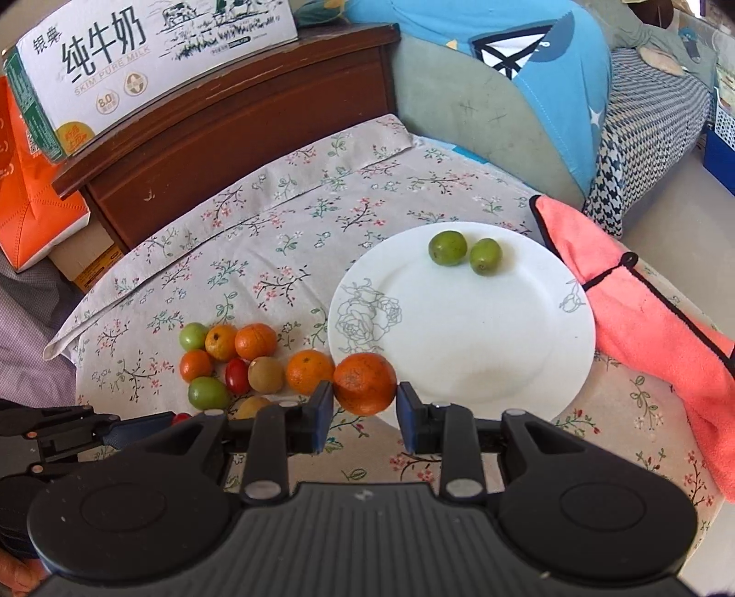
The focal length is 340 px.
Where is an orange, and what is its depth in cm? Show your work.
Location: (364, 382)
Endpoints: (365, 352), (365, 416)
Apparent span = 416 − 352 = 64 px
Physical span ≈ 2.7 cm
Distance = focal length × physical span / apparent span = 340 × 2.7 / 64 = 14.3 cm
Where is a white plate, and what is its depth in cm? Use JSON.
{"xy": [483, 350], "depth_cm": 23.7}
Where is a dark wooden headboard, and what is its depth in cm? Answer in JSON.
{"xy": [230, 132], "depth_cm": 36.3}
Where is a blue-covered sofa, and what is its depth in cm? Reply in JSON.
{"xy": [528, 82], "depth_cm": 27.5}
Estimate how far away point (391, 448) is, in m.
0.21
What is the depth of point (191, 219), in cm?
37.4
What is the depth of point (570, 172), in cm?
31.4
